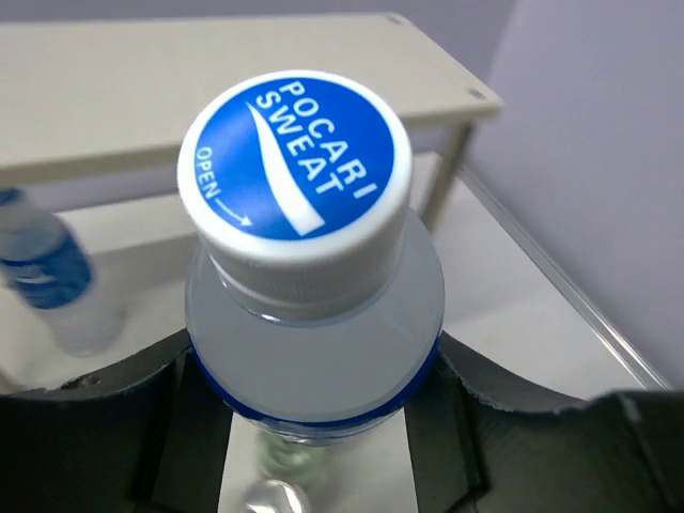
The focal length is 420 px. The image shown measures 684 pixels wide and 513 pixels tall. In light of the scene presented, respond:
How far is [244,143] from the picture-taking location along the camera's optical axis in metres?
0.067

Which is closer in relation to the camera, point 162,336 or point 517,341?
point 162,336

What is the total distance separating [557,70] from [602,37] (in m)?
0.080

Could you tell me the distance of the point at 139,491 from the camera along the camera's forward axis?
0.238 ft

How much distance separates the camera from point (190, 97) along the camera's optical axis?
0.983 feet

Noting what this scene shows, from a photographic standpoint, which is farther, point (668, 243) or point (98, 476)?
point (668, 243)

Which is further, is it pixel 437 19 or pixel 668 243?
pixel 437 19

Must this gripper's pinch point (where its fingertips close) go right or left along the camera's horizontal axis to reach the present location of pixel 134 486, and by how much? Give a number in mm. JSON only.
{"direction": "left", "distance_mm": 29}

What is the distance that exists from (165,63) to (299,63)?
4.24 inches

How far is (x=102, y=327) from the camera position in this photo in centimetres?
45.1

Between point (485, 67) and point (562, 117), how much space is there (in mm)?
201

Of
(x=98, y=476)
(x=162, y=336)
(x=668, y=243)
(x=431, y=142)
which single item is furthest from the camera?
(x=431, y=142)

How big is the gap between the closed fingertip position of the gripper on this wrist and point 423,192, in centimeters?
70.0

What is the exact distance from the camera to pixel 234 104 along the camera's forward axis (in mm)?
72

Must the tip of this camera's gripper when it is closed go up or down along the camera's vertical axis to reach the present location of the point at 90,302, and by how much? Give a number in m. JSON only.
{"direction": "down", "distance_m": 0.027}

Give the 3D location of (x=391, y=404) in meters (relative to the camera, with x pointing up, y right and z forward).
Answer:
(-0.032, 0.011, 0.093)

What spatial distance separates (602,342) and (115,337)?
0.676 meters

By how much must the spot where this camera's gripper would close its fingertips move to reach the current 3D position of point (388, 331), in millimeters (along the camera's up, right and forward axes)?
(3, 16, -62)

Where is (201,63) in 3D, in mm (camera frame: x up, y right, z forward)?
(157, -112, 333)

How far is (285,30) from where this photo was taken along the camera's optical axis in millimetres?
392

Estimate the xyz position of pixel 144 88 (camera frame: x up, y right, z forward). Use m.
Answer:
(0.124, -0.141, 0.300)

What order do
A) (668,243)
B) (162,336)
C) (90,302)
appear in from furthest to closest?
(668,243) > (162,336) > (90,302)

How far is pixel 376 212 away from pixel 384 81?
32.4 cm

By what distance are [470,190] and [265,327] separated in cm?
83.8

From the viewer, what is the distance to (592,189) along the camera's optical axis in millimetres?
674

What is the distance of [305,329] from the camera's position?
81 mm

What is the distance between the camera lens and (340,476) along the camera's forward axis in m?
0.468
